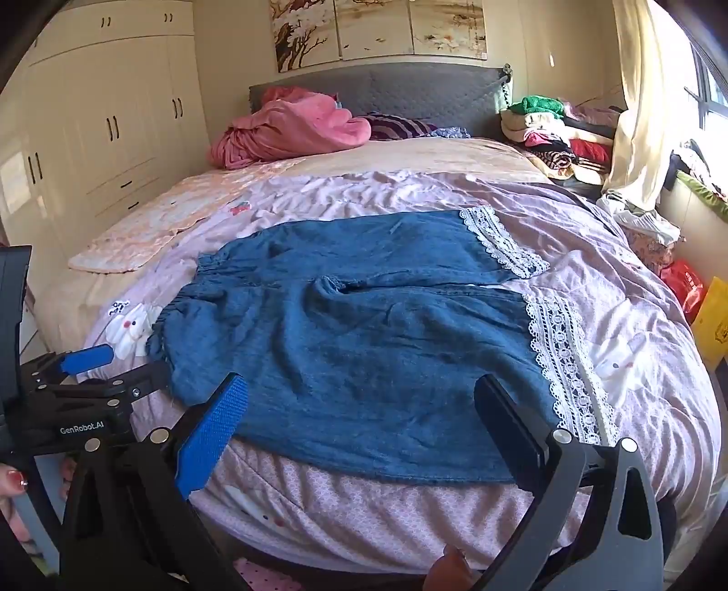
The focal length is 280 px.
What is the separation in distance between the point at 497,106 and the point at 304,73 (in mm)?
1613

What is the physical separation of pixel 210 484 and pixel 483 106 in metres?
2.327

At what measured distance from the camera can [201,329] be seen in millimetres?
263

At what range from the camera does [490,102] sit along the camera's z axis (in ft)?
4.951

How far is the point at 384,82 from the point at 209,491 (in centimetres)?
235.1

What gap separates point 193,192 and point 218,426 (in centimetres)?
130.5

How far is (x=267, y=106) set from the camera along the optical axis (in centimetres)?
128.4

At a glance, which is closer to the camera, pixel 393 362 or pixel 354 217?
pixel 393 362

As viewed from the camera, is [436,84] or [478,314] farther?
[436,84]

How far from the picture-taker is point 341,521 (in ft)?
0.513

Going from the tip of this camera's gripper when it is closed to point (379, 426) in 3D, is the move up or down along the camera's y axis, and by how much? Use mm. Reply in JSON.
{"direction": "down", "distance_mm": 58}

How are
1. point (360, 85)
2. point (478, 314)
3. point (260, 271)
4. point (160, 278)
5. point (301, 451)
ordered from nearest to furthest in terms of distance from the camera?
point (301, 451), point (478, 314), point (260, 271), point (160, 278), point (360, 85)

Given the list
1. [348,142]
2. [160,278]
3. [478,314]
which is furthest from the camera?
[348,142]

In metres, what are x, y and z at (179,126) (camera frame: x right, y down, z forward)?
(-1.789, -1.696, 1.908)

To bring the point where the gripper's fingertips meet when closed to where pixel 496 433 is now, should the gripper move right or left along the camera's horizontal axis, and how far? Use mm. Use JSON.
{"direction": "right", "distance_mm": 48}

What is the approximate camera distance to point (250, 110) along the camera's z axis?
2.088m

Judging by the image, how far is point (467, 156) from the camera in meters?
1.030

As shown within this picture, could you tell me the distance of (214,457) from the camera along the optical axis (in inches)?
3.05

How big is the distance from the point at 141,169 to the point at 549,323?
9.151 ft

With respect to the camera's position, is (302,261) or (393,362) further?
(302,261)

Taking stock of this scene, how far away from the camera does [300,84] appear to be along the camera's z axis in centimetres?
174.9

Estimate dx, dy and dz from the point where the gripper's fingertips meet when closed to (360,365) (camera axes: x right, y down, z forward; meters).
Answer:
(-0.002, 0.019, 0.102)

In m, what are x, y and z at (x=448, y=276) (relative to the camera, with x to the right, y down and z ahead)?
(0.100, -0.026, 0.312)

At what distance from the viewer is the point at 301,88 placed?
1696mm

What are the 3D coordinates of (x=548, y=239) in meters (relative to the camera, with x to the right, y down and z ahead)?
(0.303, -0.096, 0.372)

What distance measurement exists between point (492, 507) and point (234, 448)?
0.212 meters

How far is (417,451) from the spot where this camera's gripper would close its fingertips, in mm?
94
